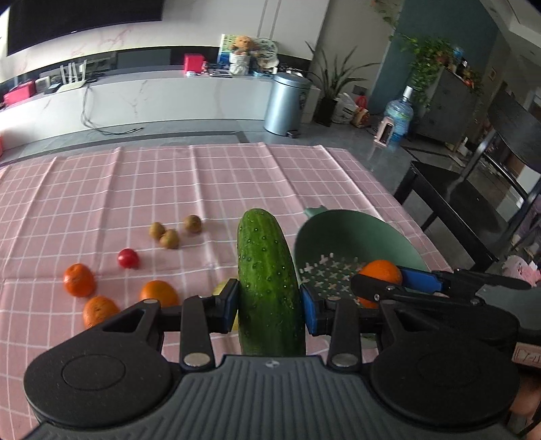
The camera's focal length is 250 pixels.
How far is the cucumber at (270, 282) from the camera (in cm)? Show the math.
True size ≈ 3.2 cm
Opposite edges: (240, 284), (297, 281)
Size in pixels = √((297 − 240)² + (284 − 281)²) = 57 px
Depth = focal length × true size / size in pixels = 250 × 3.2 / 57 = 14.0 cm
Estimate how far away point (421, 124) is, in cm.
224.9
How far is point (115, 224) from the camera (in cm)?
34.1
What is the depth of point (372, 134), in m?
2.180
